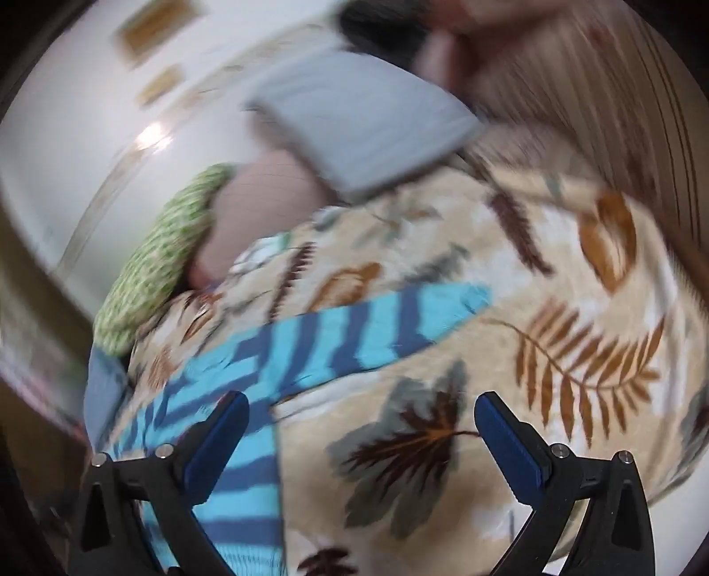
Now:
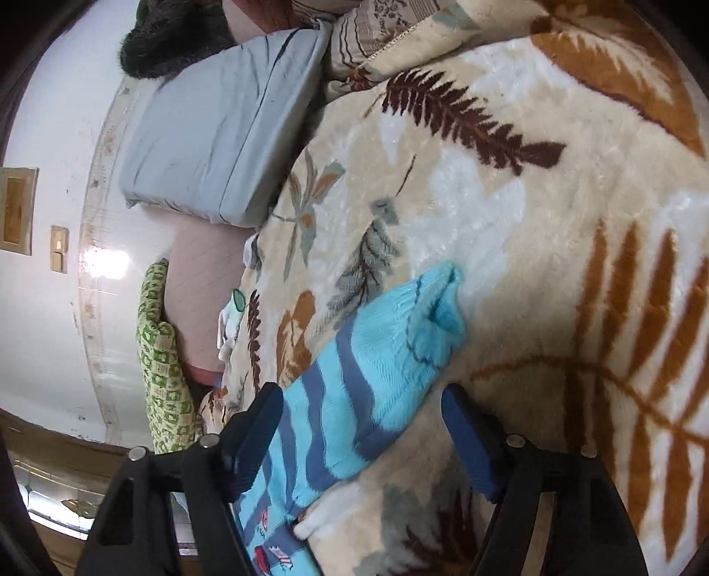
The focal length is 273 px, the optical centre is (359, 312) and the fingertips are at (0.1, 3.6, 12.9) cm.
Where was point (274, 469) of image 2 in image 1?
[273, 359]
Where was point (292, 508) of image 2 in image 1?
[288, 388]
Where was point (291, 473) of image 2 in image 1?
[299, 362]
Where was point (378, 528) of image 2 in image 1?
[380, 405]
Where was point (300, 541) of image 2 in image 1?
[277, 416]
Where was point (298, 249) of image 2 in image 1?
[377, 237]
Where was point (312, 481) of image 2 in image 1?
[331, 367]
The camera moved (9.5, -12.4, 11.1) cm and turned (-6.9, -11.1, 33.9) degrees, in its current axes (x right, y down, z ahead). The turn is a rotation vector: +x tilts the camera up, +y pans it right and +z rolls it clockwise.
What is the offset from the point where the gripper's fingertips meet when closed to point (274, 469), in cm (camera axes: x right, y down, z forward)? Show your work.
Same point in image 1: (273, 359)
Lens distortion: too large to triangulate
Depth ~ 26.9 cm
Right of the camera ~ -10.0 cm
Down from the camera ~ 18.3 cm
From the fingertips = (right, down, depth) - fingertips = (-10.0, 18.3, 26.9) - (0.1, 3.6, 12.9) = (-10.1, 14.7, 14.0) cm
If I closed now, would that point be between the fingertips? no
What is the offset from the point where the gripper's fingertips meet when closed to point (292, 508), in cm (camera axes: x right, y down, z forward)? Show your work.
Same point in image 1: (288, 388)
Lens distortion: too large to triangulate
Depth ~ 21.6 cm
Right of the camera ~ -6.8 cm
Down from the camera ~ 19.7 cm
From the fingertips = (right, down, depth) - fingertips = (-6.8, 19.7, 21.6) - (0.1, 3.6, 12.9) = (-6.9, 16.1, 8.7) cm
If I closed now, would that point be between the fingertips? no
